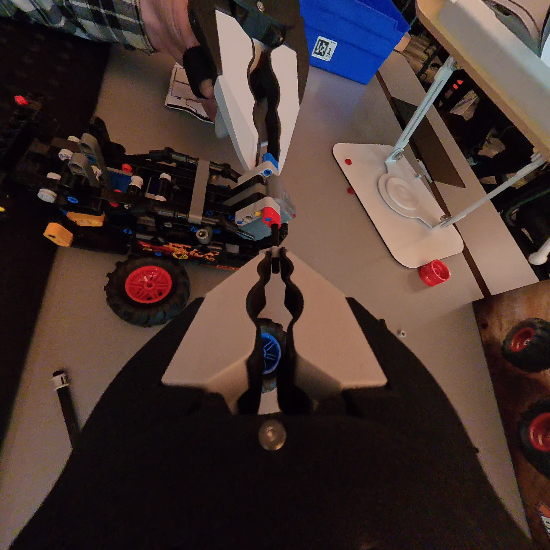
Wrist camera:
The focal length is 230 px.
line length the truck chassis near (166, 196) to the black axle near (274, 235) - 7.8 centimeters
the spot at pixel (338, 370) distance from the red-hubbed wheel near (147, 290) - 14.9 centimeters
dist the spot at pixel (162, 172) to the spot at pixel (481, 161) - 261.8 centimeters
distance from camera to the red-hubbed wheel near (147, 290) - 16.6 centimeters
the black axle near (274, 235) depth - 14.8 centimeters
